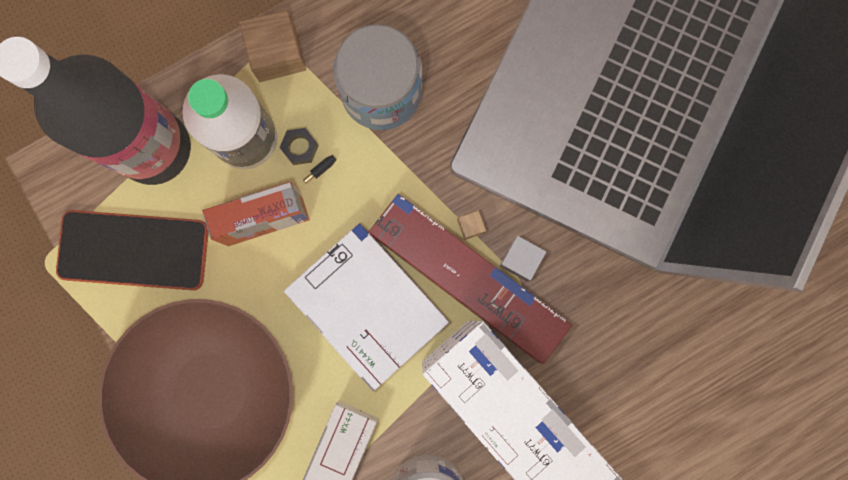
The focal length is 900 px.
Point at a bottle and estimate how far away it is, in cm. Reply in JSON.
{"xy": [230, 121], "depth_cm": 75.8}
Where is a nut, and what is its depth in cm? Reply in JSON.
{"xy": [294, 136], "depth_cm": 87.8}
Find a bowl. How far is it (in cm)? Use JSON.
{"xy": [195, 393], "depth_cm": 86.4}
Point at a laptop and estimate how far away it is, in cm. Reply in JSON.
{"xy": [674, 131], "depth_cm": 88.1}
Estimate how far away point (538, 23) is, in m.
0.891
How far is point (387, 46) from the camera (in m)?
0.801
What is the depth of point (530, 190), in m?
0.876
